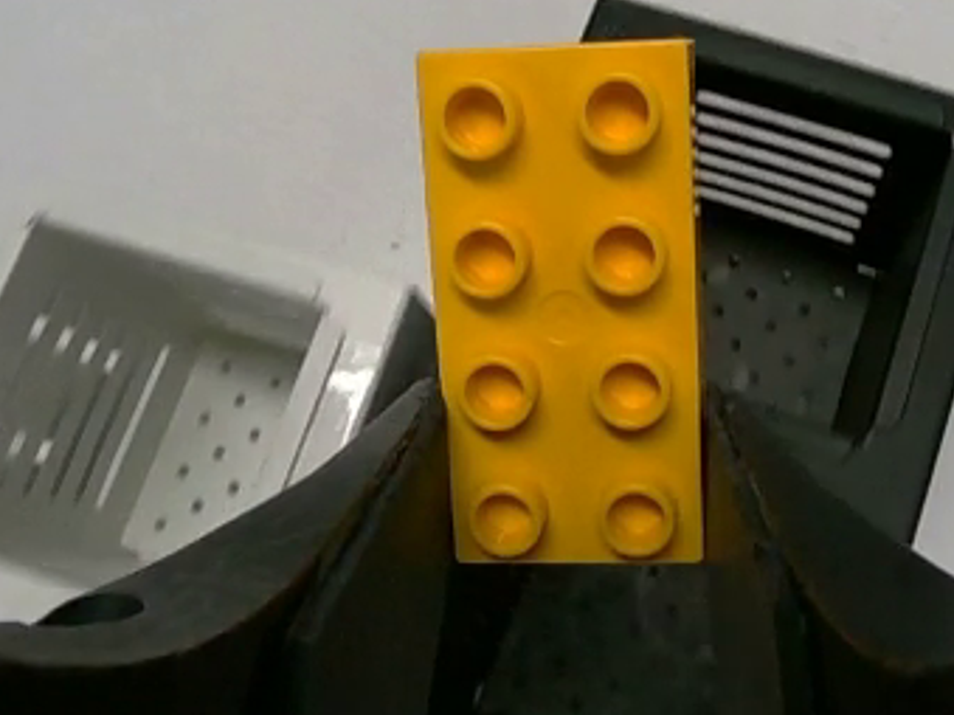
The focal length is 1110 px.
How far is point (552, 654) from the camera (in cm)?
32.5
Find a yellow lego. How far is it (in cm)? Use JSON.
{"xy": [555, 147], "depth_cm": 12.8}
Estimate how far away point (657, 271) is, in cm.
12.7
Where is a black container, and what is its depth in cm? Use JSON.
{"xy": [856, 187], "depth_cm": 29.6}
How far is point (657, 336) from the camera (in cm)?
13.0
